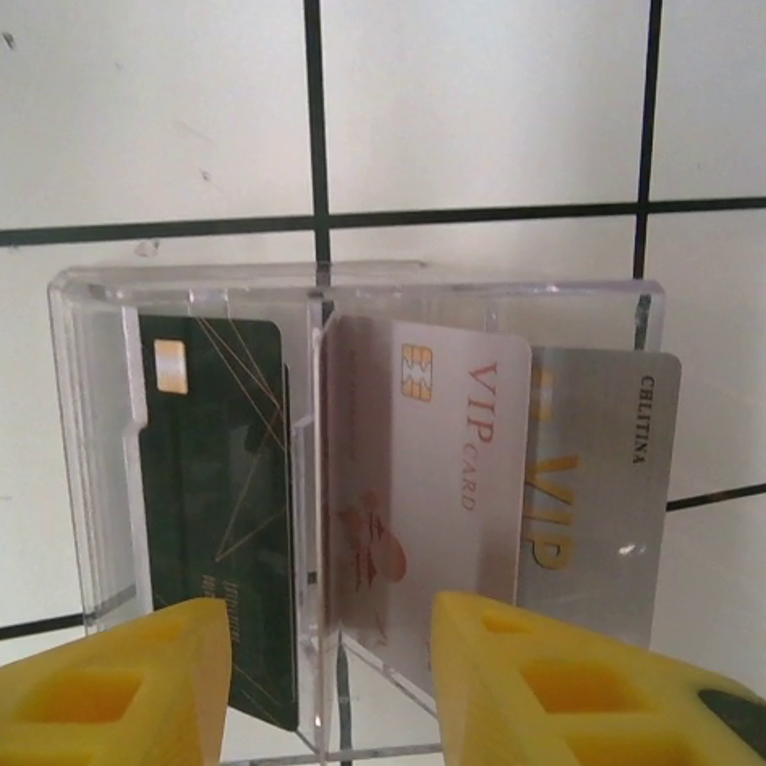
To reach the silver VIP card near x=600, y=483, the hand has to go right.
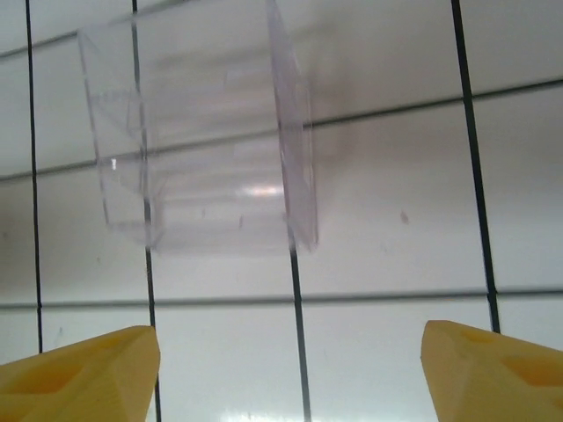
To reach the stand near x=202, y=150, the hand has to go left.
